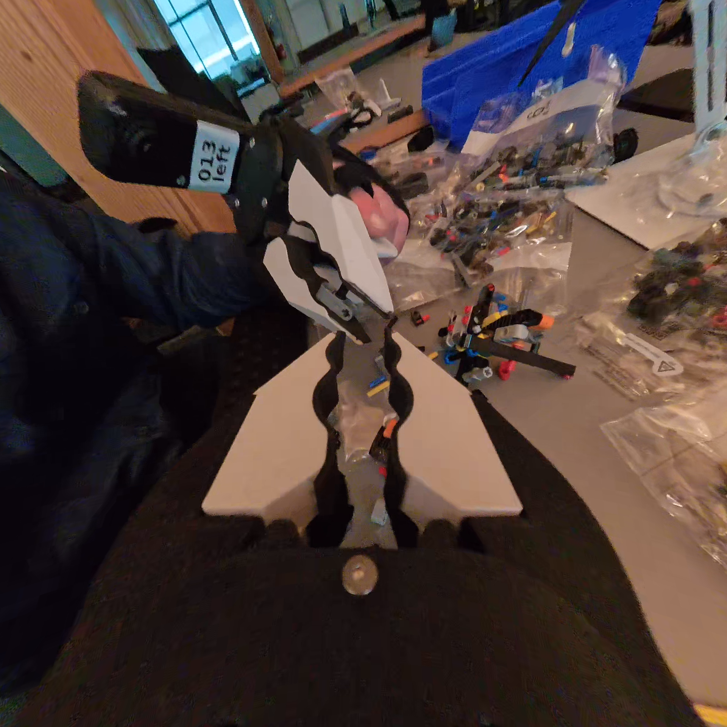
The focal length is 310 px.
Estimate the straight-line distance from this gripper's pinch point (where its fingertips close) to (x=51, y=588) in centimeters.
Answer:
35.0

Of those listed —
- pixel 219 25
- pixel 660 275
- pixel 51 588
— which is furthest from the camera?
pixel 219 25

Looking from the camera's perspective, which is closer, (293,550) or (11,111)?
(293,550)

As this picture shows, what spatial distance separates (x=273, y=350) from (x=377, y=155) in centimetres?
57.3

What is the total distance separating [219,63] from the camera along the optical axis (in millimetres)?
4497

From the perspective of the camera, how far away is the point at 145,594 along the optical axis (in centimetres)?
5.0

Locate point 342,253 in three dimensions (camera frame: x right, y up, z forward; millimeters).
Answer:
(-10, 54, 149)

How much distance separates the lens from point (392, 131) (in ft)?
2.21

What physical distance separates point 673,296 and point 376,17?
22.053 ft

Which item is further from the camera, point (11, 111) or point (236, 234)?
point (11, 111)

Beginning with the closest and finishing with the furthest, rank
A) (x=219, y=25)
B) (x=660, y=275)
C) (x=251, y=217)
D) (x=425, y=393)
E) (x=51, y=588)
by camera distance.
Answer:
(x=425, y=393)
(x=251, y=217)
(x=660, y=275)
(x=51, y=588)
(x=219, y=25)

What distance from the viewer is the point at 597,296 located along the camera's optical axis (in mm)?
245

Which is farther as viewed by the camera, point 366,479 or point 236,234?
point 236,234

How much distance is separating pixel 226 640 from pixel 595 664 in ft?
0.16

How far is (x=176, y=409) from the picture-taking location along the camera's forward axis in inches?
15.37

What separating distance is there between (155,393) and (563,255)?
46.6 cm

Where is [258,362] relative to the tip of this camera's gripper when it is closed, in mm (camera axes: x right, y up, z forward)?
(-110, -14, 166)

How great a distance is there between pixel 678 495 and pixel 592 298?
15.2cm

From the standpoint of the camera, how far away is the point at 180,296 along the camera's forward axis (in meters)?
0.40

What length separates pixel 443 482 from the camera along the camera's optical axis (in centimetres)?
6.8

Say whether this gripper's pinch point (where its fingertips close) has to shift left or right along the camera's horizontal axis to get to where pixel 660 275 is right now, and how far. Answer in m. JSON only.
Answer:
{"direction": "right", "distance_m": 0.224}

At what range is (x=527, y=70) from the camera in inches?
15.98

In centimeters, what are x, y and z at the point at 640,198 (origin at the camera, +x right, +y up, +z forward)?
(27.1, 16.1, 29.8)

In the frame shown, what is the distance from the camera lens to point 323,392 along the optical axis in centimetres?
9.9

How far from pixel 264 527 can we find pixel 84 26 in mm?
836

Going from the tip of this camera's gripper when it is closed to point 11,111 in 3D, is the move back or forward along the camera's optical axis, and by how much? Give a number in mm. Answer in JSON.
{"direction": "forward", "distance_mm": 356}

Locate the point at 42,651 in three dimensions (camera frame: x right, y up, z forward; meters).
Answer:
(-0.303, -0.271, 0.287)
